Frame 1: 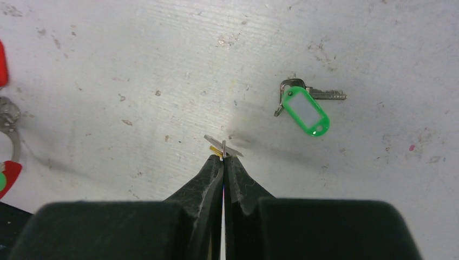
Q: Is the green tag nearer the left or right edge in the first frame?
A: right
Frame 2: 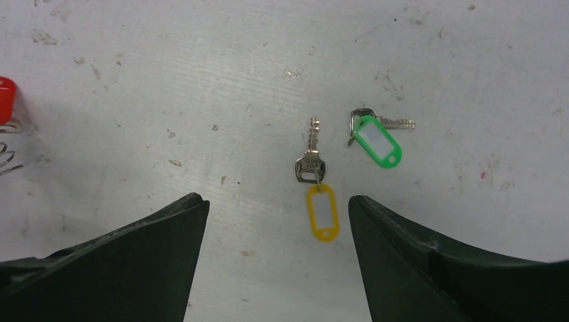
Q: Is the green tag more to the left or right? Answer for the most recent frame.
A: right
